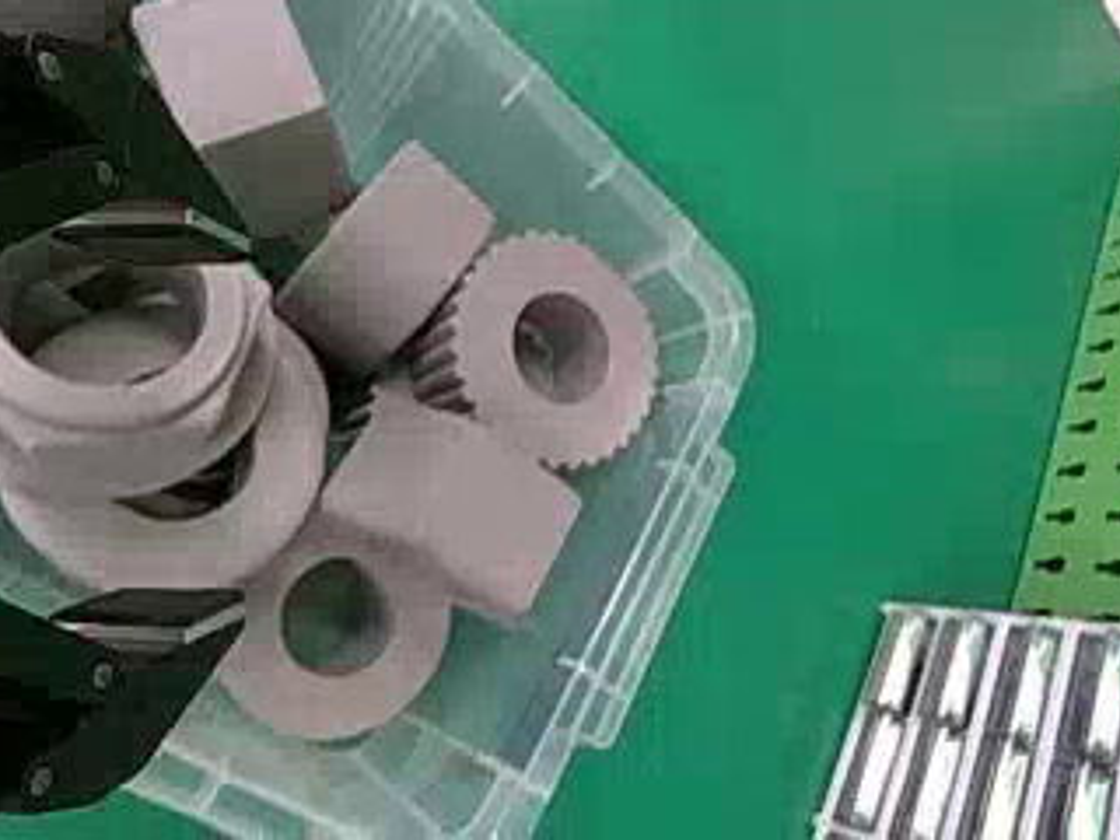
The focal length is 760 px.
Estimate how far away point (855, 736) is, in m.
0.529
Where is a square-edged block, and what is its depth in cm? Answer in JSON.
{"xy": [446, 495], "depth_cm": 25.5}
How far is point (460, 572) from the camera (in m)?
0.256
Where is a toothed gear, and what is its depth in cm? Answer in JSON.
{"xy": [558, 316], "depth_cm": 36.1}
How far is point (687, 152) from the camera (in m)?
0.536
